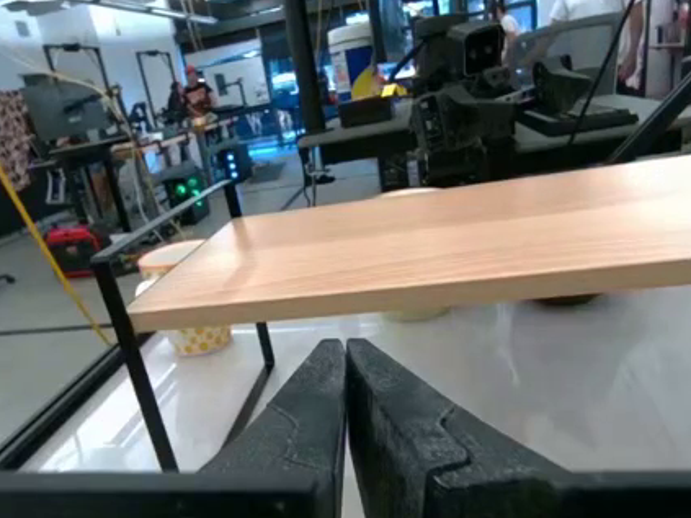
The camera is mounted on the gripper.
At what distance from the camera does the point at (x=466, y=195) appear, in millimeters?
405 mm
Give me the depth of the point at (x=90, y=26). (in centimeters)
442.8 cm
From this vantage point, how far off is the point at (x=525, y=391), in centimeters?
40.8 cm
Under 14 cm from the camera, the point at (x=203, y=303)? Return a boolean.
false
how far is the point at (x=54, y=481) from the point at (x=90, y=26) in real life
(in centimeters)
530.1 cm
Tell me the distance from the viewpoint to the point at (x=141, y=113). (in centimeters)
467.9 cm
